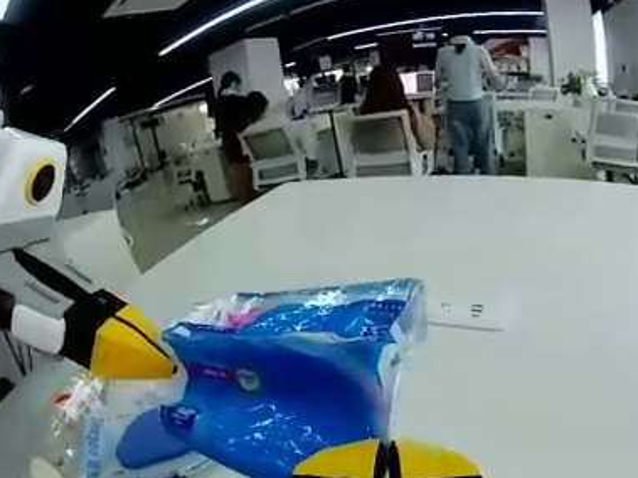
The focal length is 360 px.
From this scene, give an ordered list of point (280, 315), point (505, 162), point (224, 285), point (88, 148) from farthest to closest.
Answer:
point (88, 148) > point (505, 162) > point (224, 285) > point (280, 315)

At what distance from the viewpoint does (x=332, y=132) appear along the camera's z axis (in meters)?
3.680

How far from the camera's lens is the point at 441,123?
258.2 centimetres

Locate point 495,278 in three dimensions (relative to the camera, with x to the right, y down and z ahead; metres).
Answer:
(0.235, 0.050, 0.431)

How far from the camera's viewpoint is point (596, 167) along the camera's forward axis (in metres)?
1.994

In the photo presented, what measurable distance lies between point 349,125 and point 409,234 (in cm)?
171.3

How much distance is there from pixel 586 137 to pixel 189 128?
5.036 metres

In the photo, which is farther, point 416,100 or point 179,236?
point 179,236

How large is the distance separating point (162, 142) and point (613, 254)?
5514mm

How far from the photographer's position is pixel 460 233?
580mm

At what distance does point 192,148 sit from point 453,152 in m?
3.405

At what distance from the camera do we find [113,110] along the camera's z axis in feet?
14.748

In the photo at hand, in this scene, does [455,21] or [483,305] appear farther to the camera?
[455,21]

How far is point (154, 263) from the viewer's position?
2.971 metres

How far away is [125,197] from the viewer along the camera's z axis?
4481 millimetres

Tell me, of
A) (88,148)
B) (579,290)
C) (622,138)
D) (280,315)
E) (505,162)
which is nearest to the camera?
(280,315)

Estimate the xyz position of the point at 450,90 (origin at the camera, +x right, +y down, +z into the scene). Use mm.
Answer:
(924, -1138, 2359)

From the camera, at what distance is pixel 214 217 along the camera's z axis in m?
3.778

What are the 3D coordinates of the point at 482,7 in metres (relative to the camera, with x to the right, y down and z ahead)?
(2.301, -3.722, 4.252)

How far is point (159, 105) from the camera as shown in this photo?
5.000 m

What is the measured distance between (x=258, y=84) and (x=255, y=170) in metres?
2.654

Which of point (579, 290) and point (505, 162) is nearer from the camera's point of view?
point (579, 290)

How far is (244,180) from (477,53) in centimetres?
249.4
